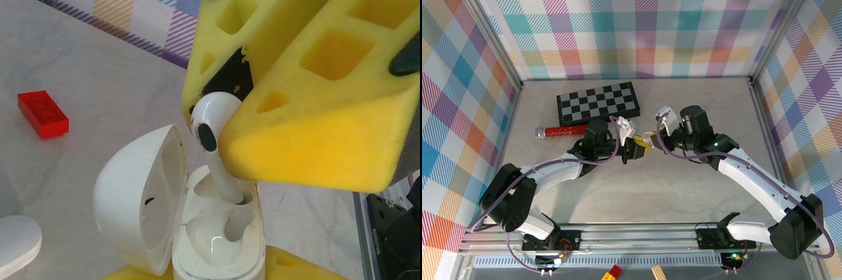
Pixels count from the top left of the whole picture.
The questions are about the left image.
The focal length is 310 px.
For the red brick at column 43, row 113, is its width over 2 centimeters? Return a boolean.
True
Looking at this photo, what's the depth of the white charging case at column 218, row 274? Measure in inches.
2.3 inches.
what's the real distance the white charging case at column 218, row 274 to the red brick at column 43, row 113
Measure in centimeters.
36.3 centimeters.
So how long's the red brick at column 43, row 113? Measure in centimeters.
6.6 centimeters.
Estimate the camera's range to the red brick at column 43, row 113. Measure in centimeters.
35.1 centimeters.
